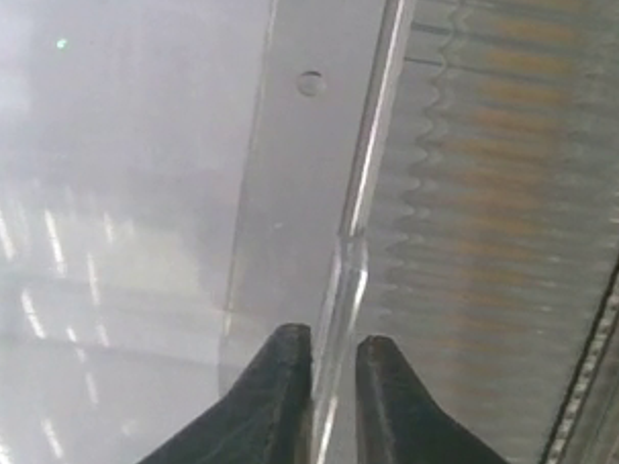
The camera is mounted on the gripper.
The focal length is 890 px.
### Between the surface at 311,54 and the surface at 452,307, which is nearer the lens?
The surface at 452,307 is closer.

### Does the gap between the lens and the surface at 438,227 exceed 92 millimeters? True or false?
True.

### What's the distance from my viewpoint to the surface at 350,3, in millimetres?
It's about 287 millimeters away.

